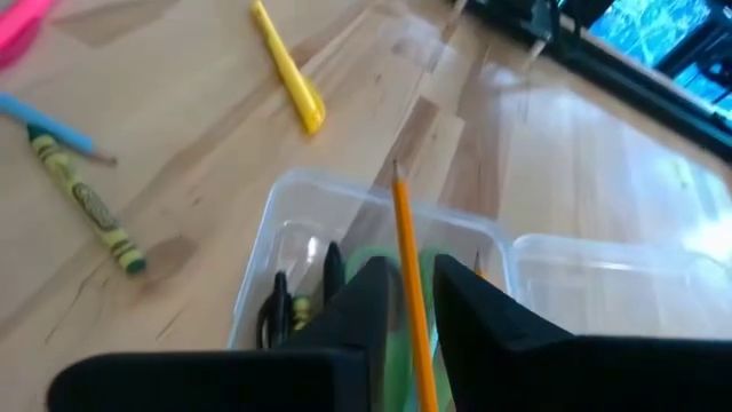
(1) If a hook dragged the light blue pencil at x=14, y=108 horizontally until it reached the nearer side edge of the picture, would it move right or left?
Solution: left
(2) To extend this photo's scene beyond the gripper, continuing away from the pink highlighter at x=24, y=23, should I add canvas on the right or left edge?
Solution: right
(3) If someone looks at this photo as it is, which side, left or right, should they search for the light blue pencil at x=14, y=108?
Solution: left
